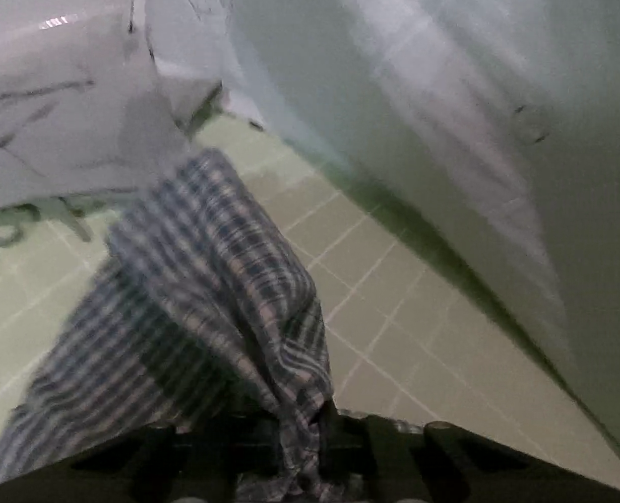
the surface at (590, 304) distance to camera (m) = 0.29
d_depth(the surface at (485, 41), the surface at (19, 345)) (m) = 0.08
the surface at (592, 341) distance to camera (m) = 0.30
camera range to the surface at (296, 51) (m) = 0.37
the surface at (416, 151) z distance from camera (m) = 0.35
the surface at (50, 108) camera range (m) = 0.26
